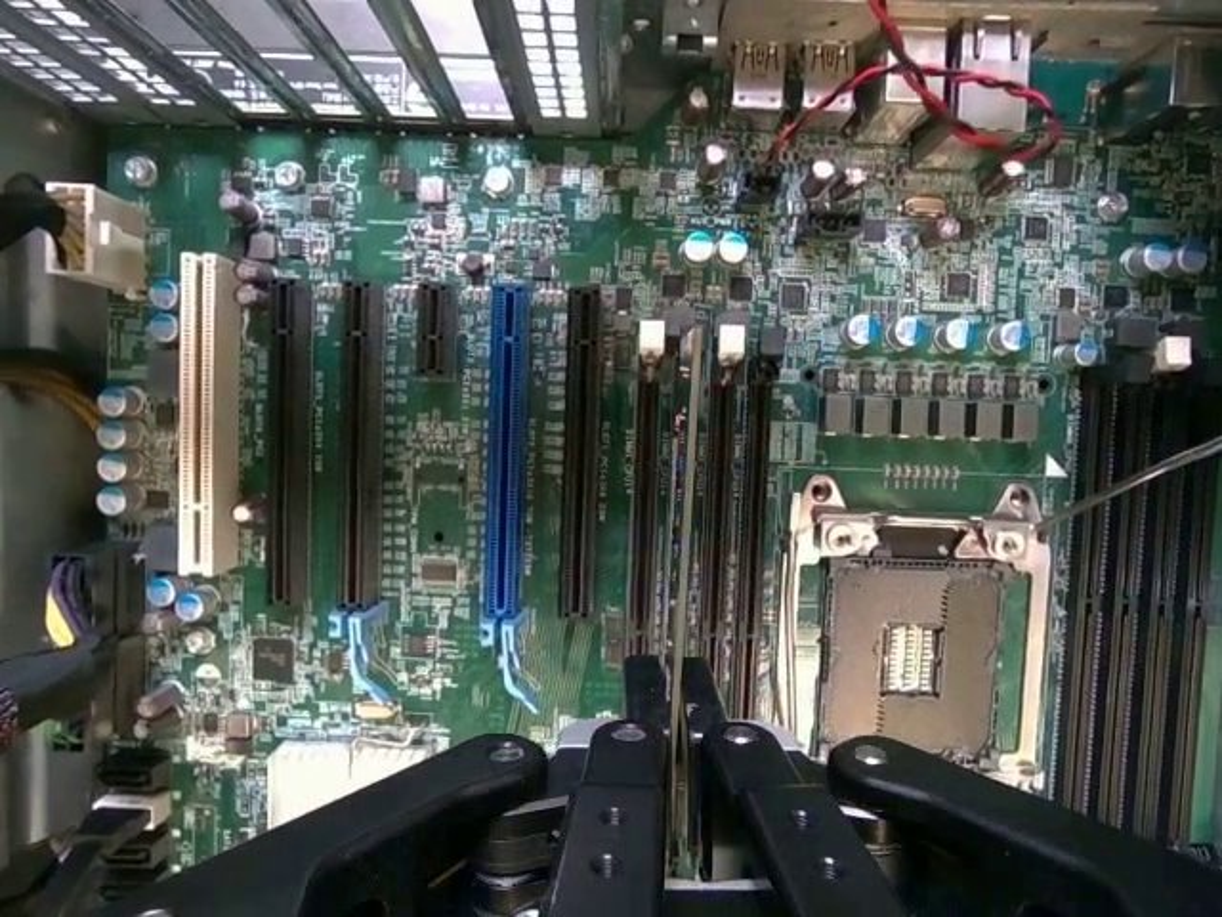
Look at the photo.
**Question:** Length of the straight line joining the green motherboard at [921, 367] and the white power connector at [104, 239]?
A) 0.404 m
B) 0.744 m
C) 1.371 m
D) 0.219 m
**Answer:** D) 0.219 m

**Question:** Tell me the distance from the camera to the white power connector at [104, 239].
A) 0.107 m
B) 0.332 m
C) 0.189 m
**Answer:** C) 0.189 m

